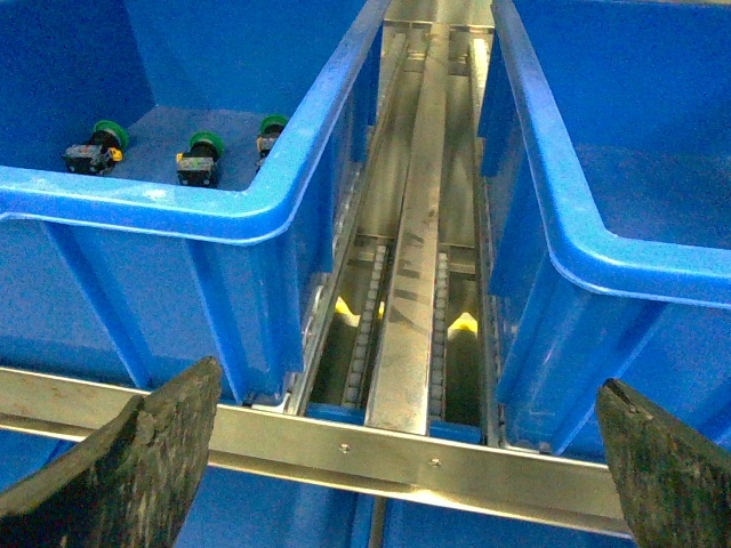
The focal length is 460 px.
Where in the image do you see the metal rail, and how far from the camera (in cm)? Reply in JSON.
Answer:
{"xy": [407, 330], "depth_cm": 32.9}

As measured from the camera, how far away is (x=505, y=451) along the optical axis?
264 mm

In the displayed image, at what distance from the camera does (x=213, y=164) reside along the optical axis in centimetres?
48.5

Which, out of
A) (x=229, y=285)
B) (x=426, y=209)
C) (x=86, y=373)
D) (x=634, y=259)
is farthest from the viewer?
(x=426, y=209)

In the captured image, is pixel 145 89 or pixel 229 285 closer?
pixel 229 285

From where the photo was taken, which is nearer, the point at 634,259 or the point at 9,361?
the point at 634,259

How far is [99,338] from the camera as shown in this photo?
0.850 feet

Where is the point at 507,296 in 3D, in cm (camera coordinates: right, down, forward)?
(10.3, 1.1, 33.0)

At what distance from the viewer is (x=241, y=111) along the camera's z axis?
600 millimetres

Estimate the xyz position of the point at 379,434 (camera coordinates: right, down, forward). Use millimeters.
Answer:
(8, 90, 269)

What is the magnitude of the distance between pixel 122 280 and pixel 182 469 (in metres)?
0.16

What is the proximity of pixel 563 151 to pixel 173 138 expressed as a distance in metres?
0.48

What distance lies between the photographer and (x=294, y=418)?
10.95 inches

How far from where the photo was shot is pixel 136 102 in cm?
57.6

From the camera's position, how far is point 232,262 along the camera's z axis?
0.20m

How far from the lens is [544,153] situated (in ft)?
0.71

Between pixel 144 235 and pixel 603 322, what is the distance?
0.642 ft
